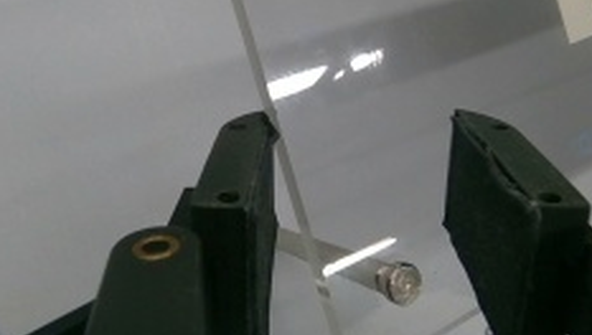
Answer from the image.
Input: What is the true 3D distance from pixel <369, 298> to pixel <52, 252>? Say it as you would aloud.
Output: Nine centimetres
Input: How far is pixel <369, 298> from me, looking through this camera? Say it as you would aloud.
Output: Sixteen centimetres
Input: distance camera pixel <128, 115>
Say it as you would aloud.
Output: Eighteen centimetres
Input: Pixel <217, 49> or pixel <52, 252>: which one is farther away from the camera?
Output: Pixel <217, 49>
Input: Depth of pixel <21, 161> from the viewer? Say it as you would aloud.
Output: Seventeen centimetres
